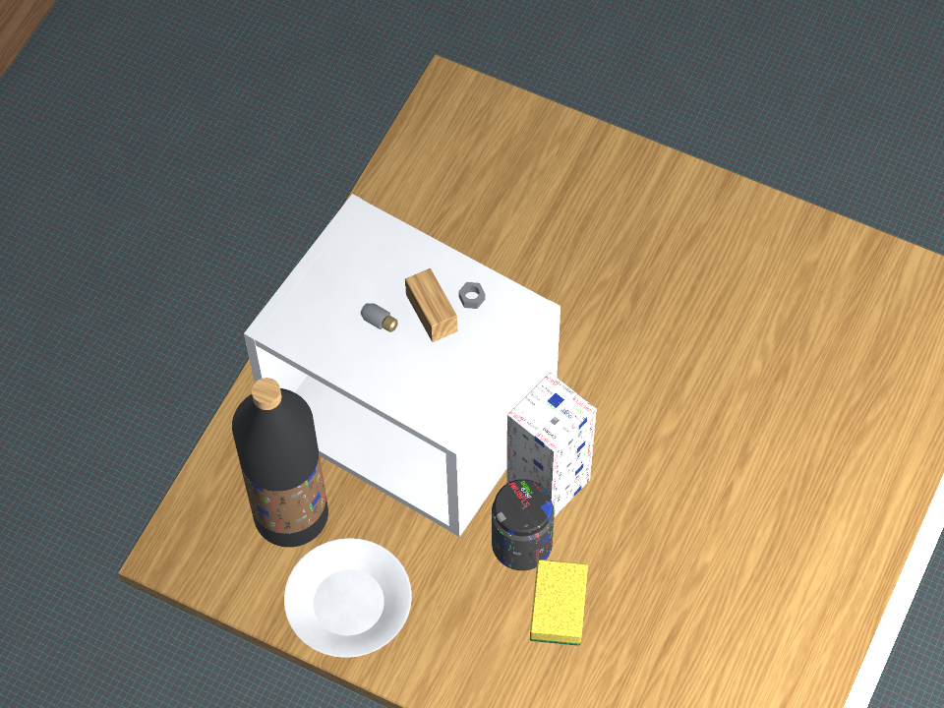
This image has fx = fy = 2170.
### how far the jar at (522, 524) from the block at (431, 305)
0.26 meters.

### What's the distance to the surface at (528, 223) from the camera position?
2.72 meters.

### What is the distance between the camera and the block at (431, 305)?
2.37 meters.

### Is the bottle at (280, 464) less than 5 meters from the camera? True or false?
True.

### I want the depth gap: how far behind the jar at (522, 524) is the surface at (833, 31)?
1.20 meters.

